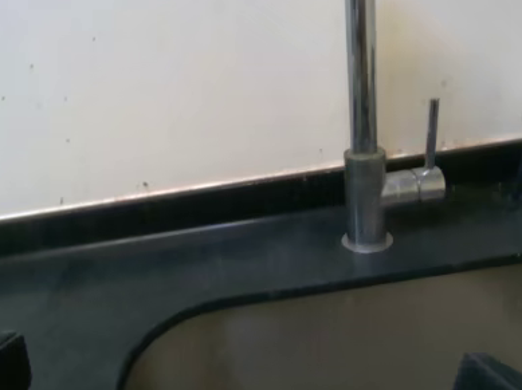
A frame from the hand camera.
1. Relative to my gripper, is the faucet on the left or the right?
Right
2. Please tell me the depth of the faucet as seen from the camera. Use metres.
Roughly 0.404m
